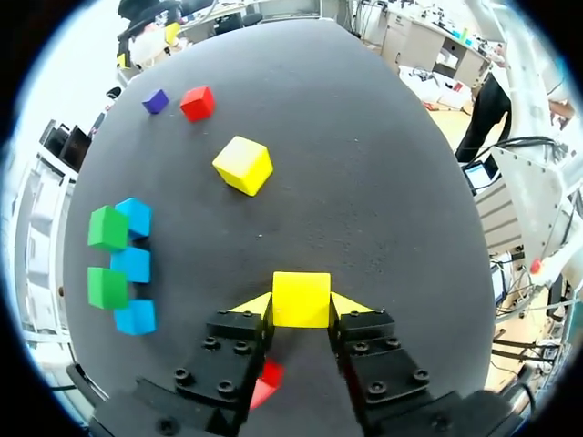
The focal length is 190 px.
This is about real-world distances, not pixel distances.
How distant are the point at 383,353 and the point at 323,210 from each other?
0.11 metres

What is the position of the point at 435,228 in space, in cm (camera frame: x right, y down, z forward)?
(11.6, 0.5, 13.5)

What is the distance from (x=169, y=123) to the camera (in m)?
0.19

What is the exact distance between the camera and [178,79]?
0.23 metres

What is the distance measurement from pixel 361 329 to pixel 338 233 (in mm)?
78

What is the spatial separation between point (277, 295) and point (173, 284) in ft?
0.32

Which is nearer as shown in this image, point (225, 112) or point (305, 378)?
point (305, 378)

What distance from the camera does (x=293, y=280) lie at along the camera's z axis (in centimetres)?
10.8

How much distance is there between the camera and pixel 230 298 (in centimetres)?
12.7

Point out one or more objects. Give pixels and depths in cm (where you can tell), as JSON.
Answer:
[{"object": "red cube", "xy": [265, 382]}, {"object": "yellow cube", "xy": [301, 299], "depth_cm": 10.4}]

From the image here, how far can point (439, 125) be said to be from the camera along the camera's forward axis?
3.733 ft

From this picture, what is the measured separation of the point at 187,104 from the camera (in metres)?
0.16

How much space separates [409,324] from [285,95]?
257 millimetres

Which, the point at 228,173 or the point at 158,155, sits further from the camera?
the point at 158,155

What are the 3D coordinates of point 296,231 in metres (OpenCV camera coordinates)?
(-0.003, 0.007, 0.140)

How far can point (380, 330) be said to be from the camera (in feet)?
0.22

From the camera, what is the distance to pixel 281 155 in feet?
0.52

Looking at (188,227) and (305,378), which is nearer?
(305,378)
